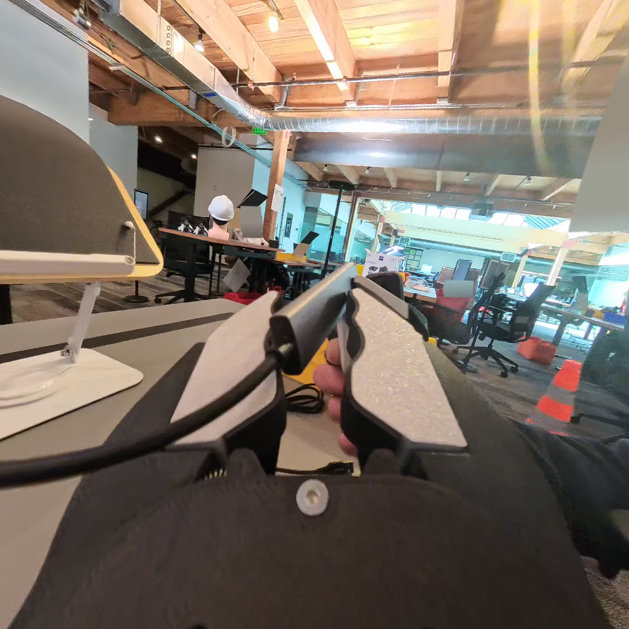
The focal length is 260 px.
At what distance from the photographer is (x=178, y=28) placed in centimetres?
356.2

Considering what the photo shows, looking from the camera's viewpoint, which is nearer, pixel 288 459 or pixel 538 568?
pixel 538 568

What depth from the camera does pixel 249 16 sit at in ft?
10.338

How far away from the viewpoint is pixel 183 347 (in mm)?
531

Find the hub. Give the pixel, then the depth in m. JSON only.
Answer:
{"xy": [313, 316], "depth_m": 0.104}

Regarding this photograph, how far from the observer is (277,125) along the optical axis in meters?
4.095

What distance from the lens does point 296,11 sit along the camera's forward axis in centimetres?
296.5

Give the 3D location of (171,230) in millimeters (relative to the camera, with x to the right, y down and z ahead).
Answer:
(-1350, -790, 2491)

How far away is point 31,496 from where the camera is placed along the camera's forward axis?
21.7 cm

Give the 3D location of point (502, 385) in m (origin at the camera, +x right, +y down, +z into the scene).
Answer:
(1.882, 0.708, 2.648)

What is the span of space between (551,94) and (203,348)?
4842 millimetres

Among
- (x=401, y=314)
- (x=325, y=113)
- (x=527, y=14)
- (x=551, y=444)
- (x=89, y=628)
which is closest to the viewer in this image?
(x=89, y=628)

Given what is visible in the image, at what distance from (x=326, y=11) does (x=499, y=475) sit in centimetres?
410.4

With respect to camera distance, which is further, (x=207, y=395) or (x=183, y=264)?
(x=183, y=264)

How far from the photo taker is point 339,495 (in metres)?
0.049

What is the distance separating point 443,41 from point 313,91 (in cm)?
208.6

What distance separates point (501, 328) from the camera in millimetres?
2822

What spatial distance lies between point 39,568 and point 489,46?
4612mm
